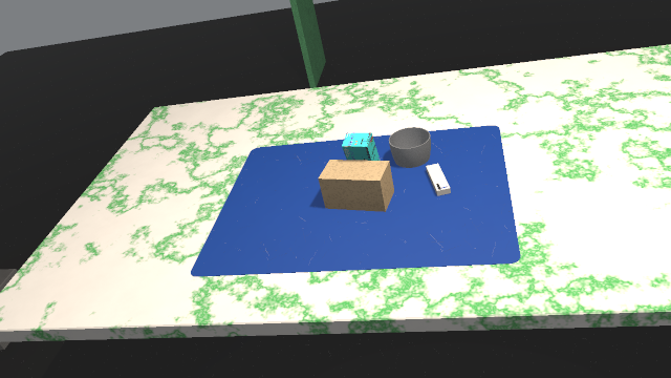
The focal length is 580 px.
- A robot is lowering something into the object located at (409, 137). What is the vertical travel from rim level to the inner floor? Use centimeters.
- around 4.4cm
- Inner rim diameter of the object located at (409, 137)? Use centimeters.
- around 7.6cm
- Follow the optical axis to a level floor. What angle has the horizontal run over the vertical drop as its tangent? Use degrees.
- around 57°
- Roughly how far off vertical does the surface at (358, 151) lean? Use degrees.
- around 12°
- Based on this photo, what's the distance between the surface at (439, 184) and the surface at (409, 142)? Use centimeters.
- around 16.1cm
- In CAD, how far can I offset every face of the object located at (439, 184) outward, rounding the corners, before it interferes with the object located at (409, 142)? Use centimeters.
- around 2.1cm
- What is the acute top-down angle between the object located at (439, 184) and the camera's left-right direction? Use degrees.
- around 84°
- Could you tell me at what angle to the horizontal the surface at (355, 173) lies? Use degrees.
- around 0°
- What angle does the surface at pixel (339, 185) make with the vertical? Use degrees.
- around 1°
